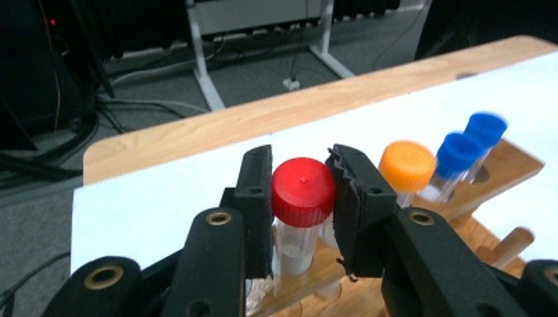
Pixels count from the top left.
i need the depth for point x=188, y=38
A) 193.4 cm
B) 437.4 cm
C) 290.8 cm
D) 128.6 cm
A
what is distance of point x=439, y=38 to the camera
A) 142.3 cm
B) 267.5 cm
A
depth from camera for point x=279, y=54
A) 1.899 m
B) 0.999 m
A
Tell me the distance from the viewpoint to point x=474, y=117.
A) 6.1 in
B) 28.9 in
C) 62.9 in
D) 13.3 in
A
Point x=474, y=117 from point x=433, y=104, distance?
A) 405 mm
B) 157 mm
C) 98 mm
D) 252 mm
D
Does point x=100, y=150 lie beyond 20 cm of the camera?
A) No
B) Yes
B
